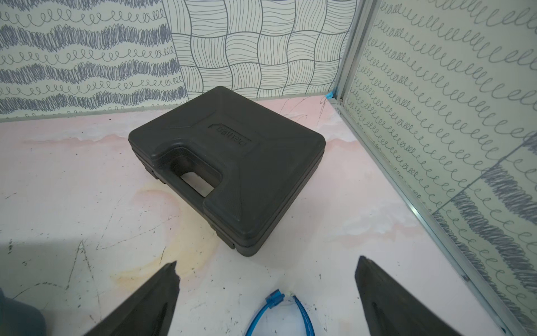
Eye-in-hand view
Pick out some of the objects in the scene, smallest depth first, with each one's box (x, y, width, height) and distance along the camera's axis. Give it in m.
blue cable: [245, 290, 70, 46], 0.182 m
black plastic tool case: [129, 87, 197, 169], 0.239 m

